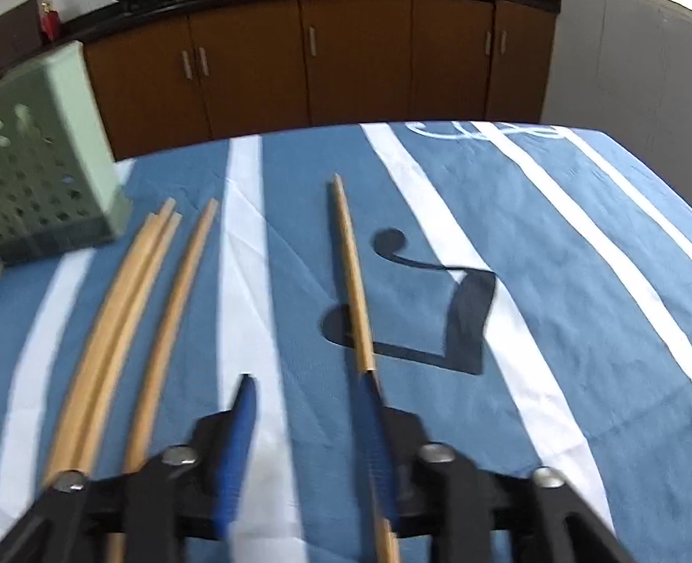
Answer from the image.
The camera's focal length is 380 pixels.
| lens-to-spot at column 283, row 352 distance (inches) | 7.1 |
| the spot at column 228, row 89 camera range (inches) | 46.6 |
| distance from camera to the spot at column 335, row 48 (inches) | 46.7 |
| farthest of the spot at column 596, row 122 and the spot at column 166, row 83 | spot at column 596, row 122 |
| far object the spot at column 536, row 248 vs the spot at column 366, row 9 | spot at column 366, row 9 |
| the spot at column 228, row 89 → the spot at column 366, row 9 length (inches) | 23.1 |
